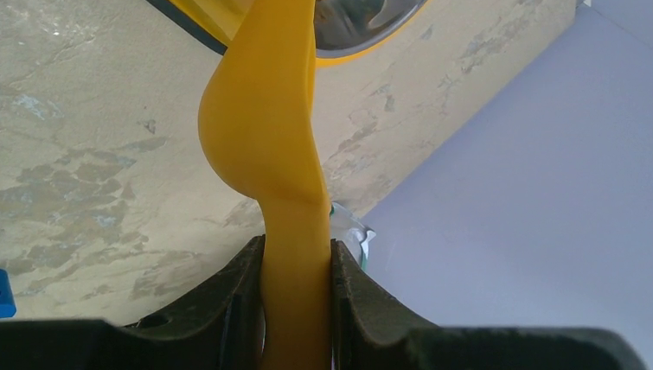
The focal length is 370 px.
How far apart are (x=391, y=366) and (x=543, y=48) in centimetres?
70.4

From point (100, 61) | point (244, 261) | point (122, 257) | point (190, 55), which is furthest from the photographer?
point (122, 257)

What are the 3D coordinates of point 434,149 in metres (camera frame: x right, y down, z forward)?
(0.200, -0.067, 0.694)

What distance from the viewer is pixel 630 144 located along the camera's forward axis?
22.46 inches

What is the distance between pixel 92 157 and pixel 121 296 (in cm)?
25.1

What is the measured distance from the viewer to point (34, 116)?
0.661 feet

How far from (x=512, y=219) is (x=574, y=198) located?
3.87 inches

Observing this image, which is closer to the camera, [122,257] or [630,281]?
[122,257]

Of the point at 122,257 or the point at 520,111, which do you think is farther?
the point at 520,111

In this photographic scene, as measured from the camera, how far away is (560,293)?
24.05 inches

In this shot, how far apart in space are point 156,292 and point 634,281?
0.69 meters

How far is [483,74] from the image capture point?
1.781 feet

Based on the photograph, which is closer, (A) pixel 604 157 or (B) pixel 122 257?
(B) pixel 122 257

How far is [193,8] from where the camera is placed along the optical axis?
199 mm

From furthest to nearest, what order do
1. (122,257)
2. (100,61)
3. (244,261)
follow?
(122,257) → (100,61) → (244,261)

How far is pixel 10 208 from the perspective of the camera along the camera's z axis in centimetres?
24.1

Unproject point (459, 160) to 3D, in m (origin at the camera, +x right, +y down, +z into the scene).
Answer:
(0.247, -0.046, 0.695)

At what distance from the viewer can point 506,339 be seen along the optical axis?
0.03 metres

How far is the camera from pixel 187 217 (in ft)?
1.24

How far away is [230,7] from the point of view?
0.574 feet

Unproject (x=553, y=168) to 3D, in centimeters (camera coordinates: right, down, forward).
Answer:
(37.7, -2.8, 62.1)

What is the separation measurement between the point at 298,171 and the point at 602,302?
667mm

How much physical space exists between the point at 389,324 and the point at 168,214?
328 millimetres
